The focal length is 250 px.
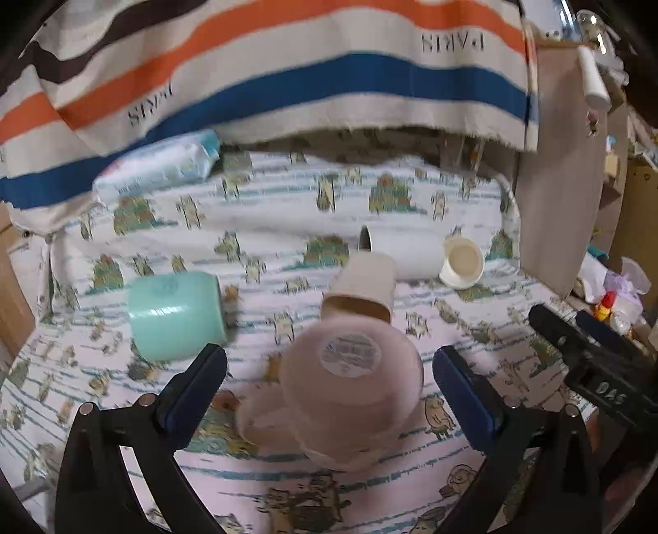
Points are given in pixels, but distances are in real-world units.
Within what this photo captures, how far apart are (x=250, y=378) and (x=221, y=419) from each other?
52mm

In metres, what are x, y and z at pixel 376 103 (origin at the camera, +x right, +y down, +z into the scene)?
(0.064, -0.222, 0.269)

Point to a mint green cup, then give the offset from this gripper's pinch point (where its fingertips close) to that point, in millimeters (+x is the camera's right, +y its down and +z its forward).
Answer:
[175,314], offset (-133, 0, 60)

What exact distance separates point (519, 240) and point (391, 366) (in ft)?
1.599

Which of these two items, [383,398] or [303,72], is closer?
[383,398]

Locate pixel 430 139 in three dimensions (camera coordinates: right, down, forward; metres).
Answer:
(0.235, -0.310, 0.483)

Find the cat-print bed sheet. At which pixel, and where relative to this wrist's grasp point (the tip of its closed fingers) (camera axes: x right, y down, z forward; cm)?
[411, 206], offset (13.6, -14.6, 25.3)

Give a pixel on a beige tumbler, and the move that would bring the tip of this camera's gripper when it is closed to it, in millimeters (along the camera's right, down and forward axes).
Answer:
(362, 288), offset (32, -22, 101)

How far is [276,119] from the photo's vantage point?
1.069 feet

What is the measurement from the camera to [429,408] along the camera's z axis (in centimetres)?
18.7

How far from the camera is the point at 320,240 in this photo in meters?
0.382

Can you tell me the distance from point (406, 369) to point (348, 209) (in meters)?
0.277

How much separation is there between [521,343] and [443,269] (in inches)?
6.68

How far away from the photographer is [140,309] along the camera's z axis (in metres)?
0.177

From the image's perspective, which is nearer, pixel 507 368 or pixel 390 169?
pixel 507 368

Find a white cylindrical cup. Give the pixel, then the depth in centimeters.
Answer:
(405, 253), 32.0 centimeters

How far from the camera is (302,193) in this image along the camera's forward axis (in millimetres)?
336

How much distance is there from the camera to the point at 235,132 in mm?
342

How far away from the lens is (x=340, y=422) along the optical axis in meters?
0.104

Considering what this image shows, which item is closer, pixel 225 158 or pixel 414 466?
pixel 414 466

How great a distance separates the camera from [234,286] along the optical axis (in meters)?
0.349
